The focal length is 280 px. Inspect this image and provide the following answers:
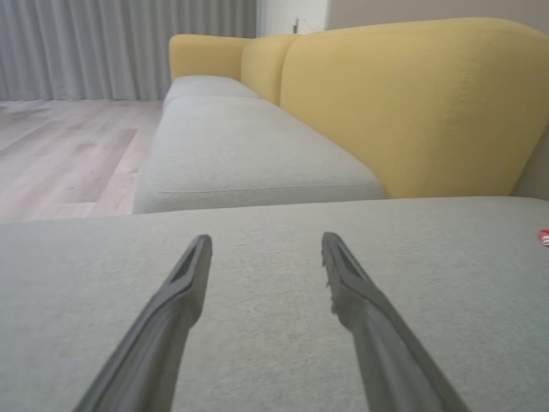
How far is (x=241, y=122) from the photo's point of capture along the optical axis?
35.71 inches

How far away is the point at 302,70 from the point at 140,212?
98.0cm

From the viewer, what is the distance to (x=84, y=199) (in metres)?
1.138

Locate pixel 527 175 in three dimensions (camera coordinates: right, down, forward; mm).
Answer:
(618, -74, 685)

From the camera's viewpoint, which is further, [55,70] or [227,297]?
[55,70]

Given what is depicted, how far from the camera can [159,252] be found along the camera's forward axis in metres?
0.301

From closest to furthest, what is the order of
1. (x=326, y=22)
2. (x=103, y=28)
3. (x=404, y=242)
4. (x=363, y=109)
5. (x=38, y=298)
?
1. (x=38, y=298)
2. (x=404, y=242)
3. (x=363, y=109)
4. (x=326, y=22)
5. (x=103, y=28)

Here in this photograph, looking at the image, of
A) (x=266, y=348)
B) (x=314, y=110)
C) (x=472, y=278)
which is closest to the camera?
(x=266, y=348)

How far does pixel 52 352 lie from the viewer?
0.615 ft

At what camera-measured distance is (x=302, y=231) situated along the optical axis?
13.85 inches

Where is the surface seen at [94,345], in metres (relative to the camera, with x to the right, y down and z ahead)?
(-0.134, 0.104, 0.194)

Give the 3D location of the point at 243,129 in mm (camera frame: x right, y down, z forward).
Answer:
(-91, -225, 829)

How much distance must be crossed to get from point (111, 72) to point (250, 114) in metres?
2.930

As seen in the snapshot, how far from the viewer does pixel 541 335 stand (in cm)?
23.1

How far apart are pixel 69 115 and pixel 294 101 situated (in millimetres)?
2237

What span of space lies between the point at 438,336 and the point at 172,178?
1.647 feet

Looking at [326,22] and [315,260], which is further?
[326,22]

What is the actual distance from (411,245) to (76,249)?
0.386m

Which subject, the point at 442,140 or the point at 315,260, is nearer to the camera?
the point at 315,260

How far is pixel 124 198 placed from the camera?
116.7 centimetres

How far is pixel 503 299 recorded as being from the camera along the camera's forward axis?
26.5 cm

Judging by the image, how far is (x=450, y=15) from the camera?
35.04 inches

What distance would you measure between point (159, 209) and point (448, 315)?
18.62 inches
